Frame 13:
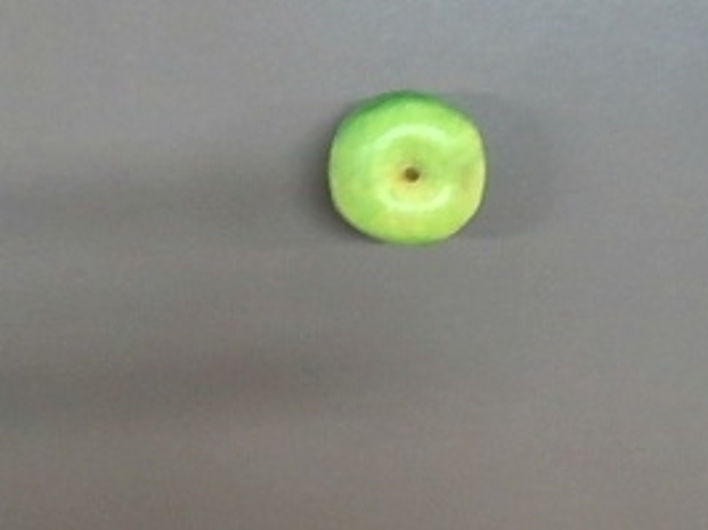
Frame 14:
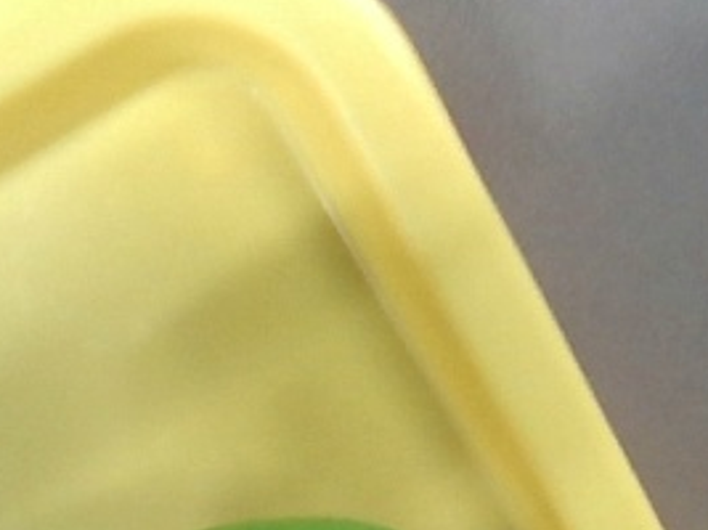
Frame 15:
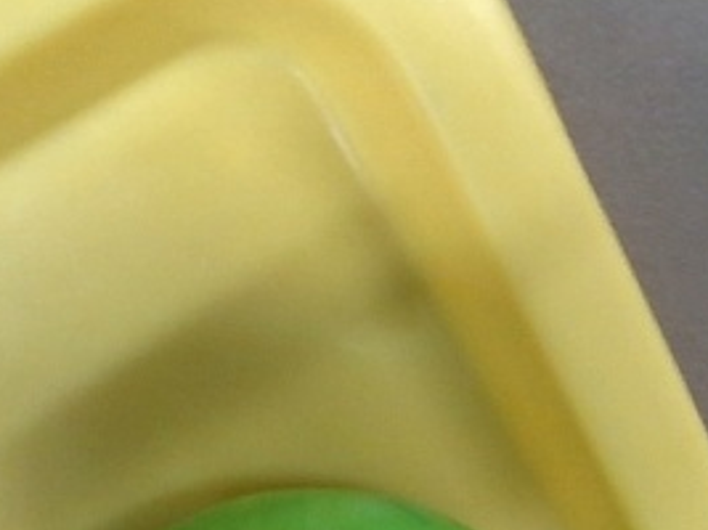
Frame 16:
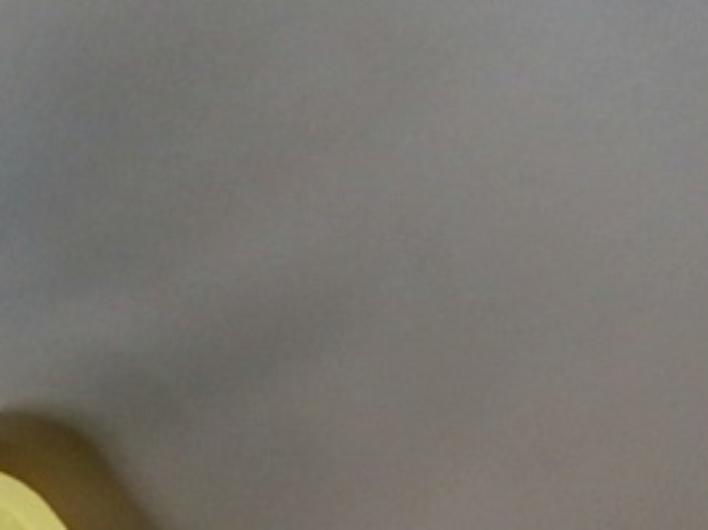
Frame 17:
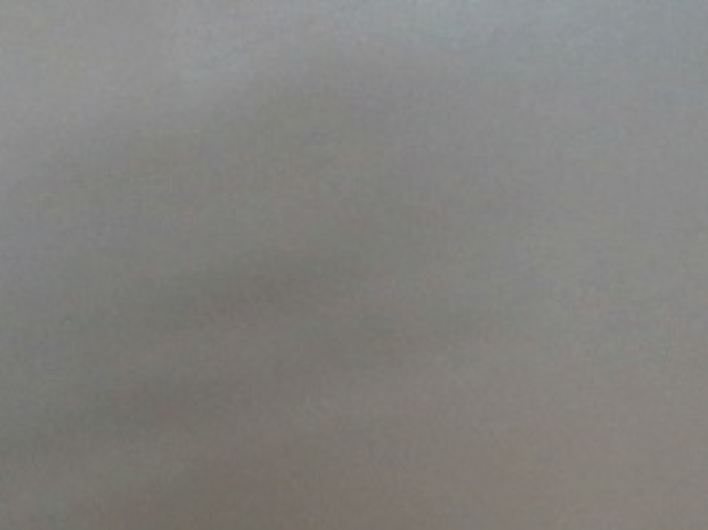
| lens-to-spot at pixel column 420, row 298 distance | 0.566 m |
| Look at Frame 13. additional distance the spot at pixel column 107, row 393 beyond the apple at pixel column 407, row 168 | 0.098 m |
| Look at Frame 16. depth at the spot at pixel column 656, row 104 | 0.379 m |
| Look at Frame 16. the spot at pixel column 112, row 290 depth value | 0.403 m |
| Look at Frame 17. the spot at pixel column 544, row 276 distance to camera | 0.559 m |
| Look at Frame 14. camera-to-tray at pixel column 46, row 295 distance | 0.177 m |
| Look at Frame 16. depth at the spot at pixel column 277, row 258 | 0.399 m |
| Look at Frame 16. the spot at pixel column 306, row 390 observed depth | 0.422 m |
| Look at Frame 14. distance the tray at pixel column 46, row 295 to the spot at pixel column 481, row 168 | 0.078 m |
